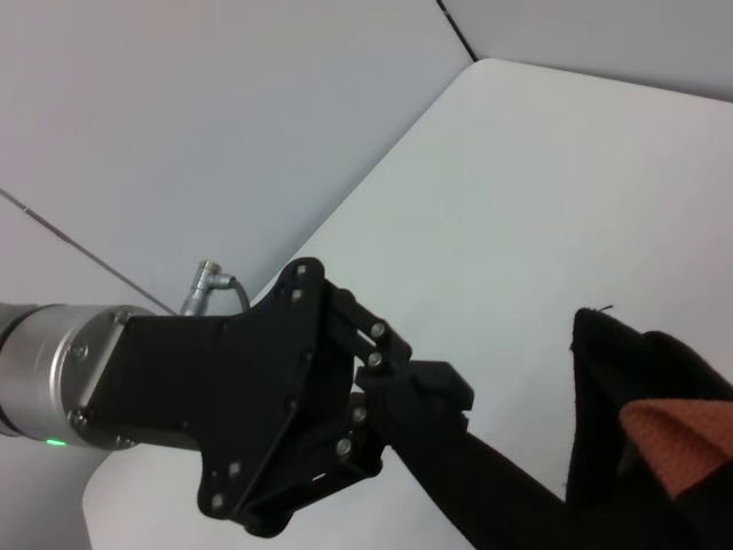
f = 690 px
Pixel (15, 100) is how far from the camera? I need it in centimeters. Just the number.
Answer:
56.3
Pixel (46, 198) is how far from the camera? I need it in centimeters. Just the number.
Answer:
60.3
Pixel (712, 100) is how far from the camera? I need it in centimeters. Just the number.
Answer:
50.8
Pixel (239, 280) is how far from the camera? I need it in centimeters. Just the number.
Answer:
72.8
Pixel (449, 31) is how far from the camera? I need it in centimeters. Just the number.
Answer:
73.6
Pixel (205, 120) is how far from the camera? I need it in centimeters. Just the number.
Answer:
64.6
